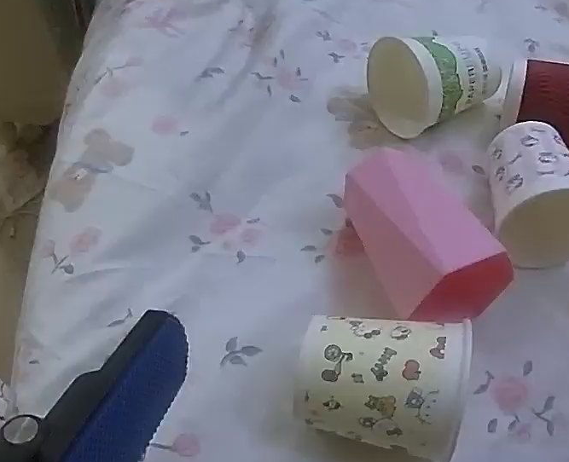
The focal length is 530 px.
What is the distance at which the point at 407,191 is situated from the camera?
26.8 cm

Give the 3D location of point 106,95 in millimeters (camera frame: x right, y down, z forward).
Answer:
(-137, -96, 370)

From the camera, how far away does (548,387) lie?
25.5cm

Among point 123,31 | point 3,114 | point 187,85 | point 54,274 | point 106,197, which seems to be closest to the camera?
point 54,274

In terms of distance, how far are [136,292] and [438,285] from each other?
0.162m

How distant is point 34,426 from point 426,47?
0.323 metres

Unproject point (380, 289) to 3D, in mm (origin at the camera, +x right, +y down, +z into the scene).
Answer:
(54, 34, 295)

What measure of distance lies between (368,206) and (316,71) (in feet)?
0.539

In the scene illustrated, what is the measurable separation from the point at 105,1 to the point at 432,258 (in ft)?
1.366

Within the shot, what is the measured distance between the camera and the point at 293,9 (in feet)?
1.424

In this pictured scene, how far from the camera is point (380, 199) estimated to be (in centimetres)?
27.5

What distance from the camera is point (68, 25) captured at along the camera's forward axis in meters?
0.504

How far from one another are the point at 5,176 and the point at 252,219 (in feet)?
2.906

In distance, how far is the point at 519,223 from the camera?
0.272 m

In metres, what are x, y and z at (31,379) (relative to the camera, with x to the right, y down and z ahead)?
(-0.137, 0.080, 0.250)

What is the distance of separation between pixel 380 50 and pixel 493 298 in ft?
0.634

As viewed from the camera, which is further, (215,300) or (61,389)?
(215,300)

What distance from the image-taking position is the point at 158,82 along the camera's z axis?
380 millimetres

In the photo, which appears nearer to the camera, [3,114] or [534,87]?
[534,87]

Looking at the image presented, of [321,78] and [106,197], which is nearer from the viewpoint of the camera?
[106,197]

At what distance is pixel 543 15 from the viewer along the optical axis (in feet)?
1.483

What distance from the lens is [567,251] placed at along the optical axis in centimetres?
28.7

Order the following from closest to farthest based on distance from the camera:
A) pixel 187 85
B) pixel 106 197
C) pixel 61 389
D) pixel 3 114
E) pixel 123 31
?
1. pixel 61 389
2. pixel 106 197
3. pixel 187 85
4. pixel 123 31
5. pixel 3 114
